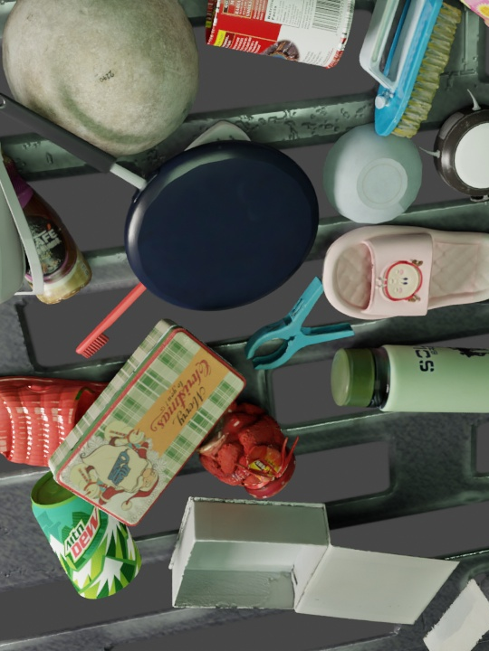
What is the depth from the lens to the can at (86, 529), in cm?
94.9
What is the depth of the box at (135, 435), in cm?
88.3
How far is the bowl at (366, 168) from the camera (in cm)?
85.1
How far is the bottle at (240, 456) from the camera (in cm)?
93.5
